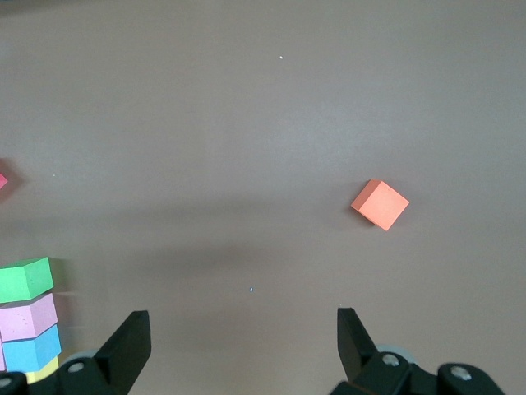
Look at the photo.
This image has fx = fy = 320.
**Question:** Which direction, left or right as seen in the image, should the orange cube @ [379, 202] be nudged to get it closer to the green block @ [26, 279]?
**Answer:** Left

**Question:** Want the orange cube @ [379, 202] closer to the image centre? Push it from which side, right or left?
**Answer:** Right

**Question:** If you spun the picture half a turn, which of the pink block @ [25, 320] or the orange cube @ [379, 202] would sit higher in the frame?
**Answer:** The pink block

**Question:** If this image were split down the middle into two tiles, which tile would hold the green block @ [26, 279], left or right?
**Answer:** Left

